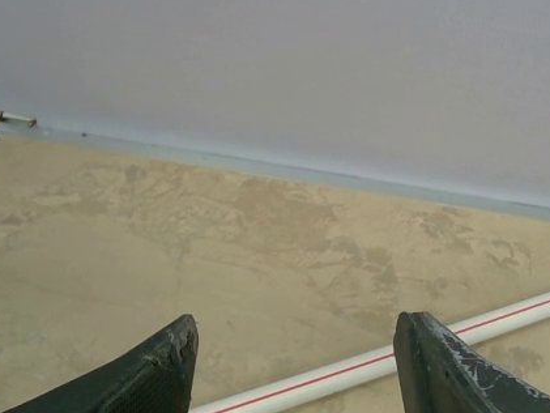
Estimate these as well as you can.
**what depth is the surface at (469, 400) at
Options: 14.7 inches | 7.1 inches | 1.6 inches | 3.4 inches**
3.4 inches

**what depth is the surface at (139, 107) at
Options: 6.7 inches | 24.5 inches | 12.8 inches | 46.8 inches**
24.5 inches

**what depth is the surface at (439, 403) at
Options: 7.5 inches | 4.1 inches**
4.1 inches

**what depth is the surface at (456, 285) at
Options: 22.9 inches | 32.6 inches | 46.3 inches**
22.9 inches

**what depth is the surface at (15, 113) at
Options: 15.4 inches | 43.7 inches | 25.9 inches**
25.9 inches

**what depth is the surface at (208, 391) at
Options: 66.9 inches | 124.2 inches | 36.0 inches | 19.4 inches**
19.4 inches

